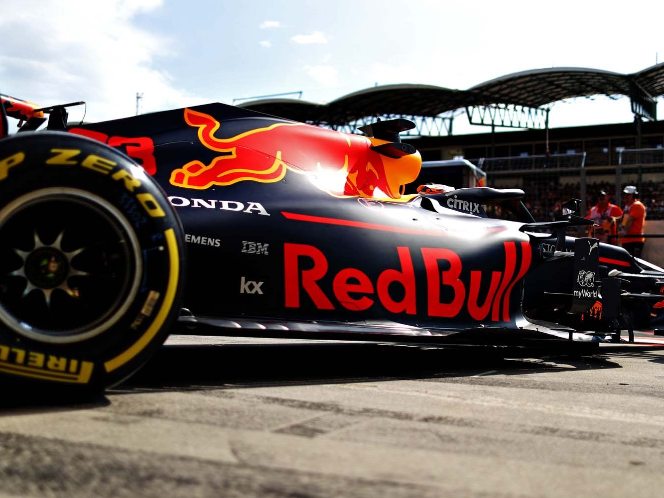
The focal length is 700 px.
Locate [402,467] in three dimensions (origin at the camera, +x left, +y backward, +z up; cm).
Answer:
(-18, -181, -57)

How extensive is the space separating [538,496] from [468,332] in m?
2.41

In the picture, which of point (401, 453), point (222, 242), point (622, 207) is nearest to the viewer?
point (401, 453)

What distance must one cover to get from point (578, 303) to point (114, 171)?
3345 millimetres

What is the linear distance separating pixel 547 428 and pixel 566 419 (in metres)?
0.22

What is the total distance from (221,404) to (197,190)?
118 cm

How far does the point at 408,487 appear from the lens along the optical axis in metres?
1.64

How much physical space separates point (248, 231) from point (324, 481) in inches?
72.2

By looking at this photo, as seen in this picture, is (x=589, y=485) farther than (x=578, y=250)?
No

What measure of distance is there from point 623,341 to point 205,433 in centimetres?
401

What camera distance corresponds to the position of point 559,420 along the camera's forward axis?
2545 millimetres

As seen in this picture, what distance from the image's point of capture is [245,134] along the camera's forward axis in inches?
150

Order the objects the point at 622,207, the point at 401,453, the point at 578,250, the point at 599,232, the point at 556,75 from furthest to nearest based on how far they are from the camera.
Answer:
the point at 556,75
the point at 622,207
the point at 599,232
the point at 578,250
the point at 401,453

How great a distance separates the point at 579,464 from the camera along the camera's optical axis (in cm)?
194

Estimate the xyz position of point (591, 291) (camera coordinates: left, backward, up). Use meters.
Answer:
(-1.81, -4.78, -0.30)

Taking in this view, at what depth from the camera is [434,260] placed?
395 cm

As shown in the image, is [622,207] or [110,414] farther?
[622,207]

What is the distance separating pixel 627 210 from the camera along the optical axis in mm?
10938

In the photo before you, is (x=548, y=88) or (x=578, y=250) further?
(x=548, y=88)

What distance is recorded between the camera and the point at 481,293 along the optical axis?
416 centimetres

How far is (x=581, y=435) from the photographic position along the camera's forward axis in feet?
7.60

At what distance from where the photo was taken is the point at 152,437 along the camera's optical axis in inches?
78.4

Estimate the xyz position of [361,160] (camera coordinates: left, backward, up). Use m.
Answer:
(-0.19, -4.42, 0.56)
